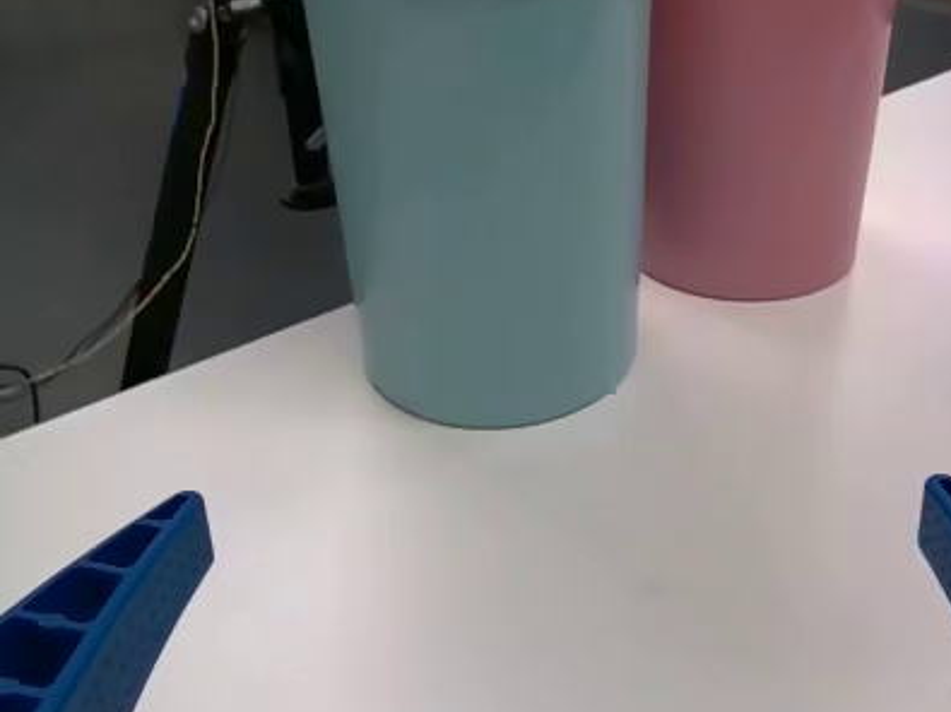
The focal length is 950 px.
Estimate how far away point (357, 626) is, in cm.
36.2
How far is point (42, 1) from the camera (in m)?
5.000
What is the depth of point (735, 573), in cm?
38.2
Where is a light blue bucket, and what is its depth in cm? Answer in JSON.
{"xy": [485, 171], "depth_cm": 39.5}
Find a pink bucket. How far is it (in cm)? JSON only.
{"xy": [759, 82], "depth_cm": 49.2}
